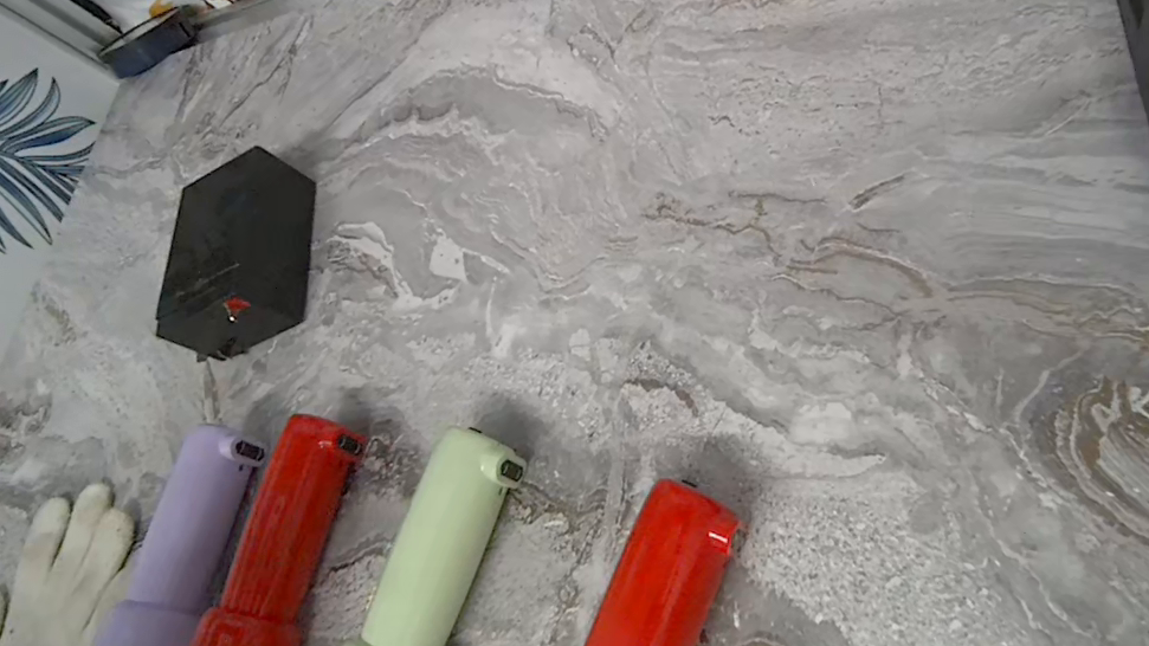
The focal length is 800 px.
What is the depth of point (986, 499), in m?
0.268
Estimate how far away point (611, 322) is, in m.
0.370
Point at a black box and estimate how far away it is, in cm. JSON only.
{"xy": [237, 265], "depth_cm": 44.7}
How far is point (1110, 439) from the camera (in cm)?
25.8
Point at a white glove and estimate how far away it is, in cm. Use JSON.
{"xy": [32, 639], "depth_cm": 47.4}
